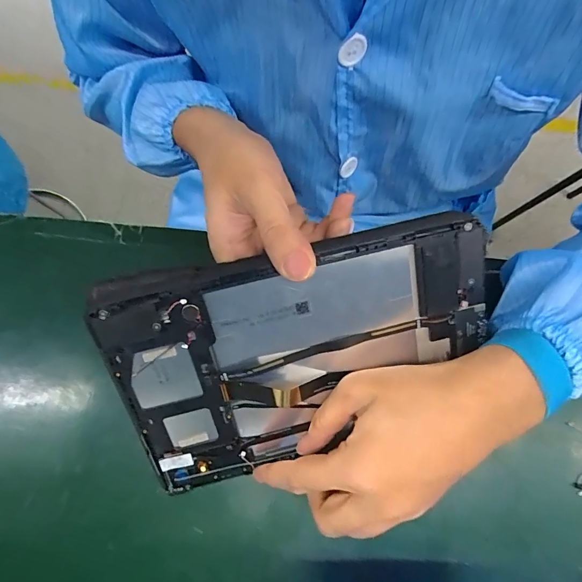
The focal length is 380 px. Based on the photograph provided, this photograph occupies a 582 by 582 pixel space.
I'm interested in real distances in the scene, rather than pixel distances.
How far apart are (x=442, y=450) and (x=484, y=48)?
0.805ft

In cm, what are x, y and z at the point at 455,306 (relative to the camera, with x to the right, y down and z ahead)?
(10.8, 1.0, 24.8)

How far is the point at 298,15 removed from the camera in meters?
0.242

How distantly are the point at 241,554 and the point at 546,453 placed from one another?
0.256 m

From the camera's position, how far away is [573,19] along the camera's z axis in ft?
0.693

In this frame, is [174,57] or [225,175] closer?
[225,175]

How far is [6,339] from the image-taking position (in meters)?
0.307

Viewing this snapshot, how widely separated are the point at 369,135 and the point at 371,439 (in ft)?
0.770

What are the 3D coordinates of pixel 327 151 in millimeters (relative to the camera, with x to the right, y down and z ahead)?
(31, -121, 326)

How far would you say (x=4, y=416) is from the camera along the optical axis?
293mm

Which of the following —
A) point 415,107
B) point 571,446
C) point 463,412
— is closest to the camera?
point 463,412

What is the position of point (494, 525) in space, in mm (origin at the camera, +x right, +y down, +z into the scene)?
(159, 183, 295)

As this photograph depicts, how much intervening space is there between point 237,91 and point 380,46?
132 mm

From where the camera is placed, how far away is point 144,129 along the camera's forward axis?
0.290 m

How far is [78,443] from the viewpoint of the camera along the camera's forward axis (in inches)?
11.45

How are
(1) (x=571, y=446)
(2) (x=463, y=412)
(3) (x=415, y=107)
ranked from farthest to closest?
(1) (x=571, y=446) > (3) (x=415, y=107) > (2) (x=463, y=412)

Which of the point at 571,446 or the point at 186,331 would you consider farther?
the point at 571,446

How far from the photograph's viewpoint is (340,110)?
286mm

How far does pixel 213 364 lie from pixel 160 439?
6.8cm

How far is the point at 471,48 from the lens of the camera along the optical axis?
0.776 ft

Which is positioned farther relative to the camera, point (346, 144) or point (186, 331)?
point (346, 144)

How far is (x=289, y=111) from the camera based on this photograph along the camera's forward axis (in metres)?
0.308

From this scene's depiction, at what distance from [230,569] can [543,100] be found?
0.393 metres
